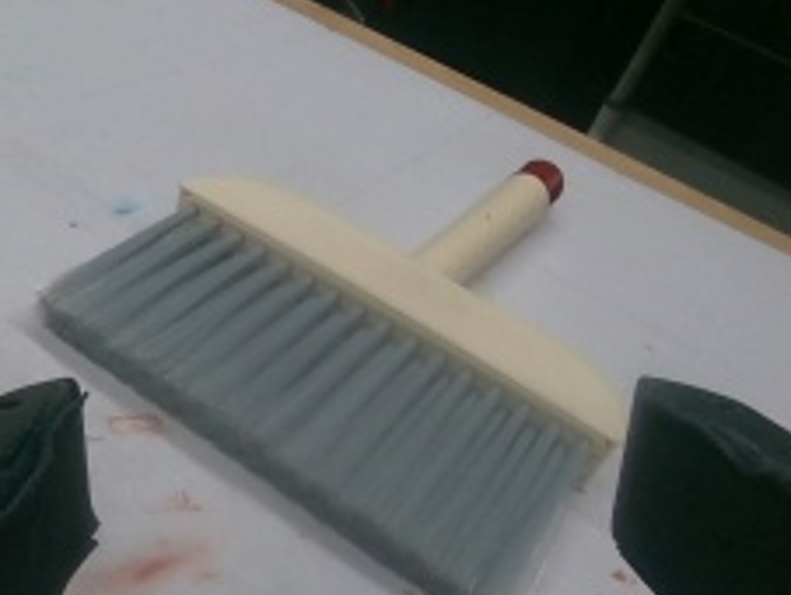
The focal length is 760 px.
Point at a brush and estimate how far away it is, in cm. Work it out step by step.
Pixel: (376, 355)
Endpoints: (201, 179), (599, 459)
Span in pixels = sqrt((599 - 201)**2 + (459 - 179)**2) = 487 px
True span ~ 15.4 cm
Depth = focal length * true span / span in pixels = 760 * 15.4 / 487 = 24.0 cm
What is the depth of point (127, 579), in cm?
16.8
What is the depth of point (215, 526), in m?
0.184
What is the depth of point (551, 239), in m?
0.343
